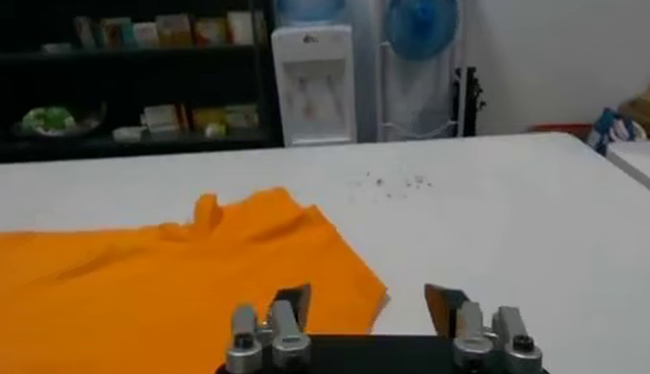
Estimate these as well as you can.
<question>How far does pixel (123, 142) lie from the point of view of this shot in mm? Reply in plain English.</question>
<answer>From the viewpoint of this photo, pixel (123, 142) is 1885 mm away.</answer>
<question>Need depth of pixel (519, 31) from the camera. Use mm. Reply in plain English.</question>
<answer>Pixel (519, 31) sits 1831 mm from the camera.</answer>
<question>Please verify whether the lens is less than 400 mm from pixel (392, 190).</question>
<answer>No</answer>
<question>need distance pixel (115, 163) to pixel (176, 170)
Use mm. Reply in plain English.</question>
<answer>The actual distance between pixel (115, 163) and pixel (176, 170) is close to 129 mm.</answer>
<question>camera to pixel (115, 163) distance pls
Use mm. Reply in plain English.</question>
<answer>The distance from the camera to pixel (115, 163) is 738 mm.</answer>
